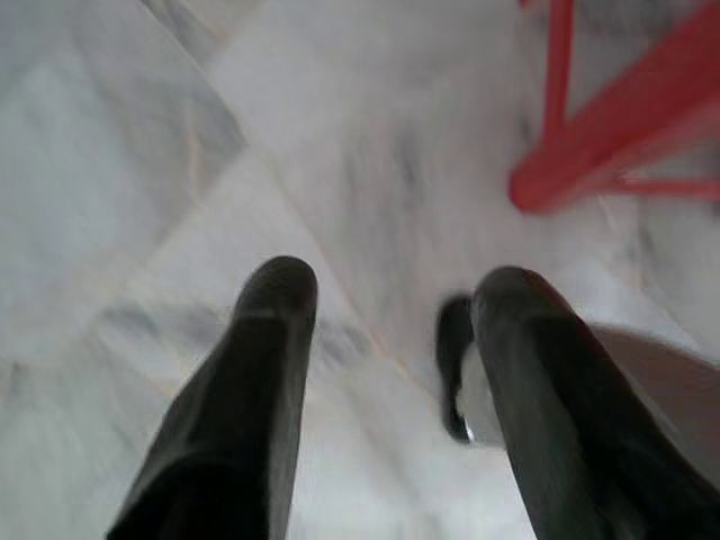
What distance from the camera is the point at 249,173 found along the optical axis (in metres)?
0.652

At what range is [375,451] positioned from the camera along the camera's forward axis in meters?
0.636

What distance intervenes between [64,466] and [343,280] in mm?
481

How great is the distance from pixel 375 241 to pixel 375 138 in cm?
14.6

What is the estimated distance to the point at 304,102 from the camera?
0.654 meters

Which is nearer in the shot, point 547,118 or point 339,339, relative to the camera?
point 547,118

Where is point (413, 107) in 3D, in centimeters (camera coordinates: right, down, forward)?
(6.9, -23.3, 64.9)

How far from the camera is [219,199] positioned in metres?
0.653

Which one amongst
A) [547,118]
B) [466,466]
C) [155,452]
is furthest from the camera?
[466,466]

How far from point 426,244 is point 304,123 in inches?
9.69

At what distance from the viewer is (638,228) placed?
2.098ft

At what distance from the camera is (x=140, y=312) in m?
0.652

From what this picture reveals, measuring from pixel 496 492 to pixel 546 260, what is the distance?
0.328 metres

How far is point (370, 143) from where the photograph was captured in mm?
649

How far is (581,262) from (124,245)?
649 mm

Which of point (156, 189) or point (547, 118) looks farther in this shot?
point (156, 189)

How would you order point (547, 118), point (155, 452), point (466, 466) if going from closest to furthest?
point (155, 452) < point (547, 118) < point (466, 466)

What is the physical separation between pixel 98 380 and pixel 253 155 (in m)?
0.392

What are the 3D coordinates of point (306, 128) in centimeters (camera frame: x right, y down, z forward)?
(-8.3, -20.4, 65.2)

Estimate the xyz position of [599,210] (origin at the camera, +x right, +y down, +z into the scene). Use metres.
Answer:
(0.329, -0.085, 0.640)

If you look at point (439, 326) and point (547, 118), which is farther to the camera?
point (439, 326)

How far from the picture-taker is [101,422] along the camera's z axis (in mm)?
651

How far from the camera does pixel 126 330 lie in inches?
25.68
